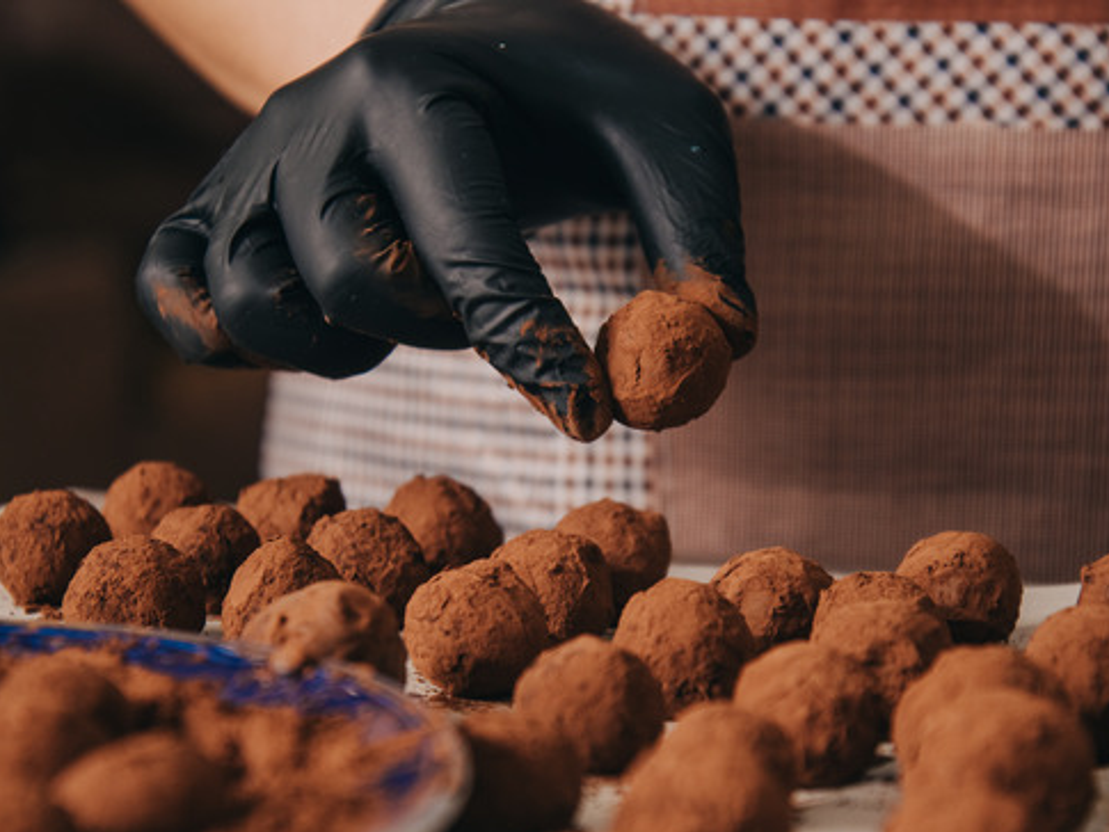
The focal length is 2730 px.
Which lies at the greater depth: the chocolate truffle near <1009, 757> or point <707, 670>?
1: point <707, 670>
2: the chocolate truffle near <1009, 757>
1
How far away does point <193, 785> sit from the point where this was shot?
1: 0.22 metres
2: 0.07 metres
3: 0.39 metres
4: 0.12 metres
3
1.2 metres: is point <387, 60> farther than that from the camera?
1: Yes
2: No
2
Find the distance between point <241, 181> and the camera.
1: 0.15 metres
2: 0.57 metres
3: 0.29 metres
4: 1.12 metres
2
